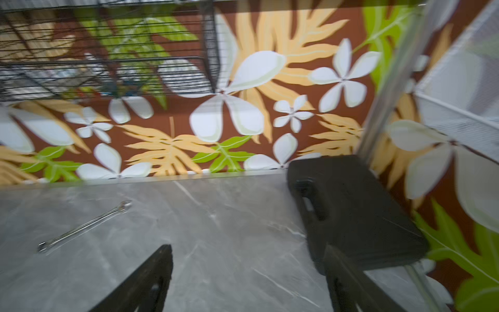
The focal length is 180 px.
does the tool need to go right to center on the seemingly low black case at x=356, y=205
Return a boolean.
true
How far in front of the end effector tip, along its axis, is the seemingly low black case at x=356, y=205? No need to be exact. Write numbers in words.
eight inches
